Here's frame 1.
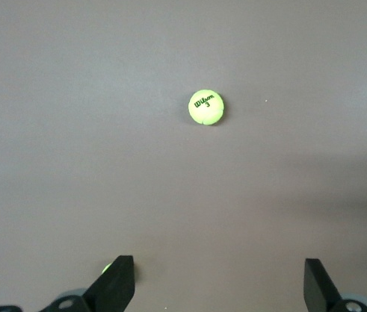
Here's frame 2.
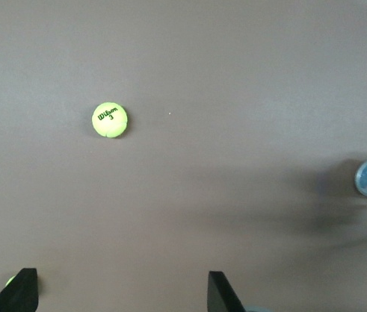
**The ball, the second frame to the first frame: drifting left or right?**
right

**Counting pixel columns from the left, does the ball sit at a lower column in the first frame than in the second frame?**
no

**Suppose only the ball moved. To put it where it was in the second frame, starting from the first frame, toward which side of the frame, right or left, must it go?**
left

